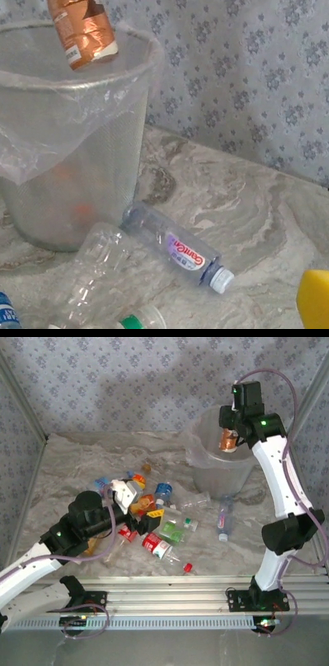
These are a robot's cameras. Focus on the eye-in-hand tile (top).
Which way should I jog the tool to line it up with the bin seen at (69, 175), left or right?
Left.

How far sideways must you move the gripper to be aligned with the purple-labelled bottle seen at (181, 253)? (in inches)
2.5in to the right.

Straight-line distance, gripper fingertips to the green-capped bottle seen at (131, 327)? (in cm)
About 30.1cm.

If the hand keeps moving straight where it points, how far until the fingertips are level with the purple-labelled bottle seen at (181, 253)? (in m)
About 0.282m.

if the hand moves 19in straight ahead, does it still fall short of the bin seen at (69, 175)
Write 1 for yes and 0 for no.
0

